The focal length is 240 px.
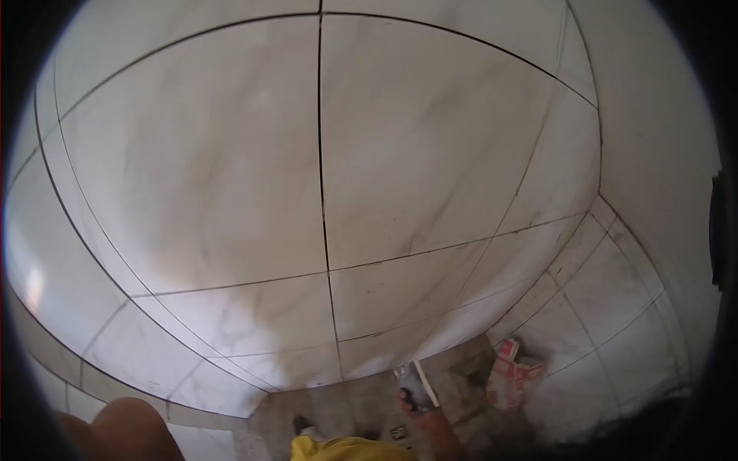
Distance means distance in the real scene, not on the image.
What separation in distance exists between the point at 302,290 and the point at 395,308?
298mm

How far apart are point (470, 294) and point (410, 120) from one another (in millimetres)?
678

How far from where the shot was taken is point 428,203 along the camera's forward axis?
1.255ft

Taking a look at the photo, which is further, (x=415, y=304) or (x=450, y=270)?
(x=415, y=304)

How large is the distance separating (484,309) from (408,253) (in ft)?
2.661

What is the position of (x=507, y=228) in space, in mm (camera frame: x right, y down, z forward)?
(355, -8, 528)

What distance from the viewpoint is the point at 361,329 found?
0.684 metres

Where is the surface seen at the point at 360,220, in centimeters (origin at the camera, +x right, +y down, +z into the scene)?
(-1.1, -1.7, 36.6)

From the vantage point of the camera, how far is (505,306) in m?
1.148

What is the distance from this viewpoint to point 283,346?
62.7 centimetres

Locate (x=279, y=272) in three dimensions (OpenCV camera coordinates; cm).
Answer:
(-15.1, 7.1, 38.8)

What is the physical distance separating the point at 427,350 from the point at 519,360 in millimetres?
548

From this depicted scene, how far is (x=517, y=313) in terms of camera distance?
1.199 metres

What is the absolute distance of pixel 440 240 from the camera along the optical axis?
47.6 centimetres

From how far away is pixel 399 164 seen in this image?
0.314 metres

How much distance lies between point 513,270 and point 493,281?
11.7cm

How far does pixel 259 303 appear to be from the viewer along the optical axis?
1.452ft

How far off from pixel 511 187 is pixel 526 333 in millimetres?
1013

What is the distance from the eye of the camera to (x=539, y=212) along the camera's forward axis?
0.539 metres
